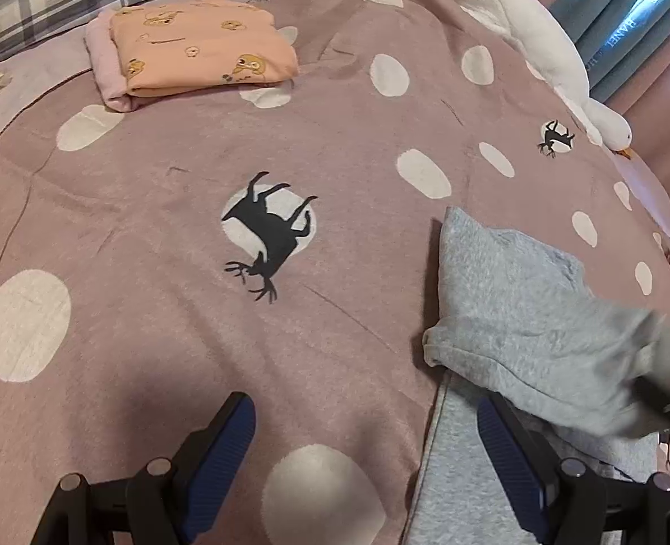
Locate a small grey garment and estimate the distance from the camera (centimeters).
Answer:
(509,327), 20.5 centimeters

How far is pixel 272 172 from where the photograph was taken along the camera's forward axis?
0.266 m

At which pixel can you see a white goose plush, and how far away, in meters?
(526, 35), 0.490 meters

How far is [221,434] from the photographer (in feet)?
0.279

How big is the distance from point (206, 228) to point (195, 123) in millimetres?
117

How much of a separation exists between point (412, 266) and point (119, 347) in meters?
0.213

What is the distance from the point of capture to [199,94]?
281mm

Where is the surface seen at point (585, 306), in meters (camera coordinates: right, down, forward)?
(0.197, 0.023, 0.219)

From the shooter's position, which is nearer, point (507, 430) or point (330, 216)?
point (507, 430)

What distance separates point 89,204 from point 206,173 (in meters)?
0.092

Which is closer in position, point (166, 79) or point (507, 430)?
point (507, 430)

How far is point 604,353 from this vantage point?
192 millimetres

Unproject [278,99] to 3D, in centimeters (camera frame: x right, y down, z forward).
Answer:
(-6.1, -18.0, 32.5)

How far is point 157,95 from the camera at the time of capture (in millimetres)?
249

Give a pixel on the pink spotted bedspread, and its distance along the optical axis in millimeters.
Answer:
[156, 254], 191 millimeters

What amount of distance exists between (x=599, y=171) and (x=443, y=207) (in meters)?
0.448

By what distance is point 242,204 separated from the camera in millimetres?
238

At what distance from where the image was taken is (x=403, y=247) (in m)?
0.274

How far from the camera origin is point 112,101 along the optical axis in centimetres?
23.5

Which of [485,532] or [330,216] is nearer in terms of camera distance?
[485,532]
